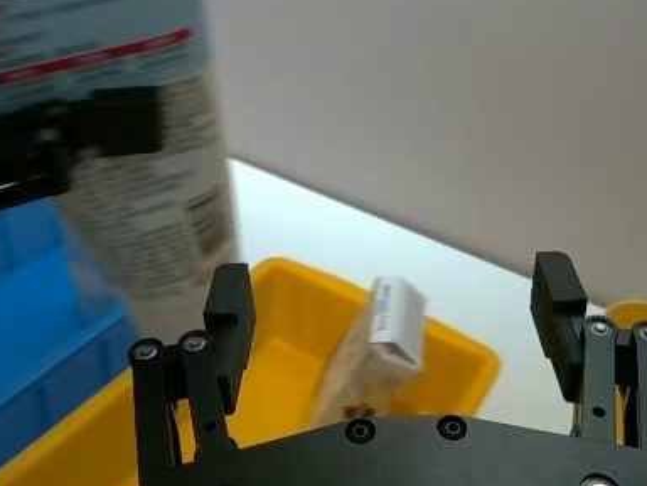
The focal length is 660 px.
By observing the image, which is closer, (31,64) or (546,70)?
(31,64)

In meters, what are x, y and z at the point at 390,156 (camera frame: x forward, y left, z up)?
(0.624, -0.064, 0.083)

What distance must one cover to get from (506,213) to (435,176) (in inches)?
2.87

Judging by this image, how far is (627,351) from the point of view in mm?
150

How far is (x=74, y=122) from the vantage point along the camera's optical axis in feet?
0.54

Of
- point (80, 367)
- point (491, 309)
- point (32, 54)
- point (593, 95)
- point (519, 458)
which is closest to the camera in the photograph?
point (519, 458)

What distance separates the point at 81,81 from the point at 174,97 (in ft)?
0.07

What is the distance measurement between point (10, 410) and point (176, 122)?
269 mm

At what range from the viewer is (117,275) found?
21.8 cm

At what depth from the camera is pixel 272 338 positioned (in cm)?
50.4

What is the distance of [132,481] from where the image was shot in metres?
0.41

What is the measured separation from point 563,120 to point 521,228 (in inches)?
4.46

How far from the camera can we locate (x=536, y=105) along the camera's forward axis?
0.52 m

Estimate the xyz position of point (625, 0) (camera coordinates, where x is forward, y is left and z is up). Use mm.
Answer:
(440, -214, 170)

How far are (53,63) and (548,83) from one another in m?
0.43

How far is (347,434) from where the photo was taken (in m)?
0.12

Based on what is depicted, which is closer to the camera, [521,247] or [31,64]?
[31,64]

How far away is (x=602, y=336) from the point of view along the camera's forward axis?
153mm

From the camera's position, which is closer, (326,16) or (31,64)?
(31,64)

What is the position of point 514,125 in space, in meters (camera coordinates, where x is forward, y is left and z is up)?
(0.539, -0.160, 0.098)

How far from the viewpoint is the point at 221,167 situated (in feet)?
0.66

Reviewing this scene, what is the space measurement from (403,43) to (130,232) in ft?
1.36

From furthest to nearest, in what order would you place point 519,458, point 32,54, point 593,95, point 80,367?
1. point 593,95
2. point 80,367
3. point 32,54
4. point 519,458
